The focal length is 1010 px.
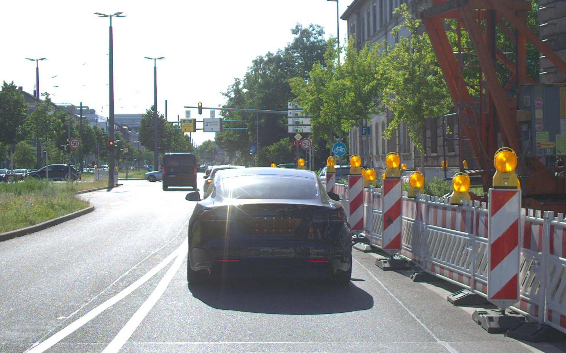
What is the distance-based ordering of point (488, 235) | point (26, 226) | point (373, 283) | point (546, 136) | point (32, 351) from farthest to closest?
1. point (26, 226)
2. point (546, 136)
3. point (373, 283)
4. point (488, 235)
5. point (32, 351)

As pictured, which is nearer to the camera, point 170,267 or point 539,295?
point 539,295

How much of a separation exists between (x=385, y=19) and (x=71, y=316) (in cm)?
5502

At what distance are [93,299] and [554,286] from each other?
5.06m

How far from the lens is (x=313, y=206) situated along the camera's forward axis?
11.3 meters

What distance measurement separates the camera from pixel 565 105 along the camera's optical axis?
14459mm

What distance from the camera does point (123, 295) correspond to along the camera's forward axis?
11.4m

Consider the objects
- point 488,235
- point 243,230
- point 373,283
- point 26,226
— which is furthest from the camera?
point 26,226

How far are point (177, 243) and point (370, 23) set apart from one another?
52.0 meters

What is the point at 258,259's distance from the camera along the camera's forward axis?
36.2 ft

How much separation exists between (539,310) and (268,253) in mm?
3069

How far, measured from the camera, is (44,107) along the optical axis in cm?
5945

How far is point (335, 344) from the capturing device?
858 centimetres

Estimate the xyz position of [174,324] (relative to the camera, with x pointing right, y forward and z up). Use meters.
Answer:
(-1.01, 9.57, -1.42)

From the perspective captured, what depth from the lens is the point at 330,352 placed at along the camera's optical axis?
8.23 m

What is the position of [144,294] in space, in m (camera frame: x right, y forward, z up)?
(-1.54, 11.40, -1.37)

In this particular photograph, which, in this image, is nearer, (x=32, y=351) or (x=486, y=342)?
(x=32, y=351)

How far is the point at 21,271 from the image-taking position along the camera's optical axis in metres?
13.8

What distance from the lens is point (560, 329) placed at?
869 centimetres

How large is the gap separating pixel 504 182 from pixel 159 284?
20.8 ft

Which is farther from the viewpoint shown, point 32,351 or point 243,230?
point 243,230

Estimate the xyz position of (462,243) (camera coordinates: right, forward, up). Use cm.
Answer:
(210, 1171, -81)

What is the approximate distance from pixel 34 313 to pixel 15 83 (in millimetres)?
41418
